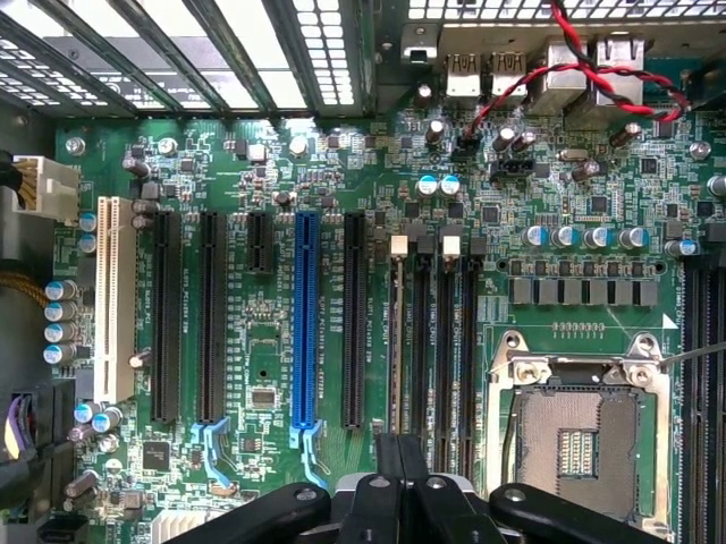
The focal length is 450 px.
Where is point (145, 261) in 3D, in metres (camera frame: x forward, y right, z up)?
(0.197, -0.096, 0.007)

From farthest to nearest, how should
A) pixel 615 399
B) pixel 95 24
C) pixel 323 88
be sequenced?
pixel 615 399 → pixel 323 88 → pixel 95 24

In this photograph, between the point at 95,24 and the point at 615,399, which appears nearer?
the point at 95,24

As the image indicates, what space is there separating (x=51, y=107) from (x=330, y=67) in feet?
0.413

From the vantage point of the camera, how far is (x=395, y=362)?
0.190 metres

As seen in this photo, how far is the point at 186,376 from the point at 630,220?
0.670 ft

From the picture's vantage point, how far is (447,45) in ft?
0.556

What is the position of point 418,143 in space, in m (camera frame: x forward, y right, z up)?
(0.194, 0.024, 0.058)

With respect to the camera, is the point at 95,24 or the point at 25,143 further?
the point at 25,143

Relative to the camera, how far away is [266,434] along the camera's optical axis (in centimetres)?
19.6

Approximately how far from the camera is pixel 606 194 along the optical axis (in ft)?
0.624

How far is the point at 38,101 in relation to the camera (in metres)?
0.182

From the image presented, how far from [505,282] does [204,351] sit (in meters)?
0.131

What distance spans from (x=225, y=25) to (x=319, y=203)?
0.269 feet

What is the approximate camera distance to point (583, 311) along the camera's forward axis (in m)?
0.190

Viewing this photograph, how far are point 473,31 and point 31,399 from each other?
0.720 ft

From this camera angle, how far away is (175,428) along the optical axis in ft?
0.646

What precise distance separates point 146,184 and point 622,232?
208 mm

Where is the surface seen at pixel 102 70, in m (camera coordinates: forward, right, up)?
(0.162, -0.095, 0.076)

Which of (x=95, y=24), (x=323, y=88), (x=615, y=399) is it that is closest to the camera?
(x=95, y=24)

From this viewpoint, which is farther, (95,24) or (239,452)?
(239,452)

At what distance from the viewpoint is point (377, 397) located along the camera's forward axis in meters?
0.193

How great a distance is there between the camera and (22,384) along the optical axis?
18.7 cm
